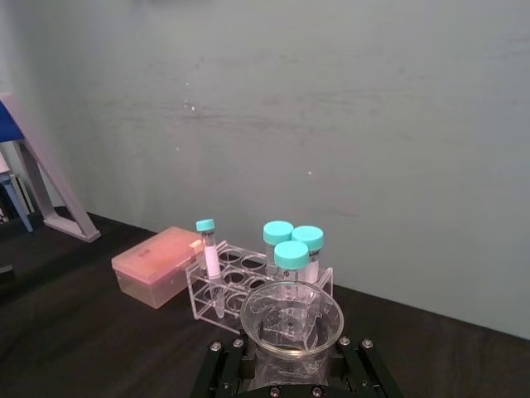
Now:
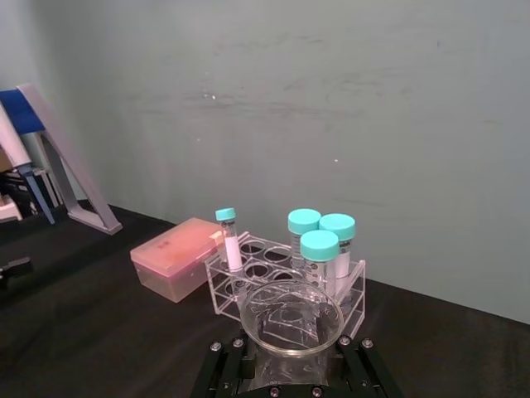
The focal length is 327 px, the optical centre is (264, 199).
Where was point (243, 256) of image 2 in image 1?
[221, 264]
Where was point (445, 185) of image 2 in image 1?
[409, 198]
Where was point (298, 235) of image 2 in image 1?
[272, 246]
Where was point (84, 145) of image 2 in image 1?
[60, 150]
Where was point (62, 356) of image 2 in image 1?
[43, 362]
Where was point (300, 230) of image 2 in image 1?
[274, 241]
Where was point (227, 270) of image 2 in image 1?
[206, 277]
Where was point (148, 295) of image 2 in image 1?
[128, 302]
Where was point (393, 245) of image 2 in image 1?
[363, 254]
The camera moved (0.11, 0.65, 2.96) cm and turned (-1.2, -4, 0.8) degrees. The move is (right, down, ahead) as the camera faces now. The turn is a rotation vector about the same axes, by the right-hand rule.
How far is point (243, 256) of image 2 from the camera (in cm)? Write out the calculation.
In image 1: (221, 264)
Lens distortion: small
Without the rotation = (221, 264) rotated by (1.2, 4, -0.8) degrees = (245, 257)
Shift in x = 245 − 243 = 2 px, too small to triangulate
Depth by eye ≈ 37.7 cm
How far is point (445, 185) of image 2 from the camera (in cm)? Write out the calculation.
In image 1: (409, 198)
Lens distortion: small
Without the rotation = (409, 198) rotated by (1.2, 4, -0.8) degrees = (437, 189)
Shift in x = 437 − 445 = -8 px, too small to triangulate
Depth by eye ≈ 59.1 cm
